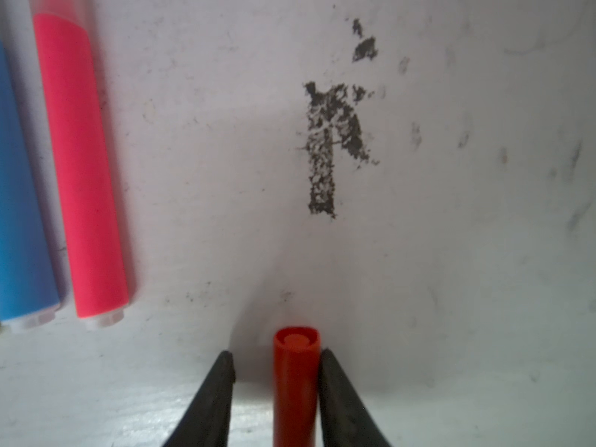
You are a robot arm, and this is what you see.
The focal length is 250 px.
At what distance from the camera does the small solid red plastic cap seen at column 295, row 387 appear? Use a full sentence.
Seen from the camera, the small solid red plastic cap seen at column 295, row 387 lies at a depth of 3.3 in.
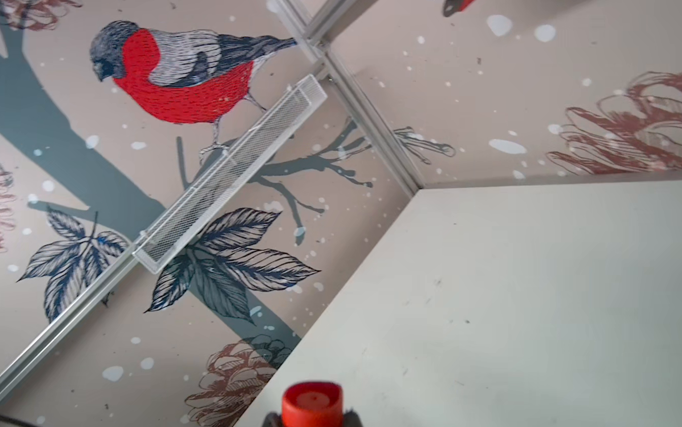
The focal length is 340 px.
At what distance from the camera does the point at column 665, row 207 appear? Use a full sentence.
Seen from the camera, the point at column 665, row 207 lies at a depth of 17.0 in.
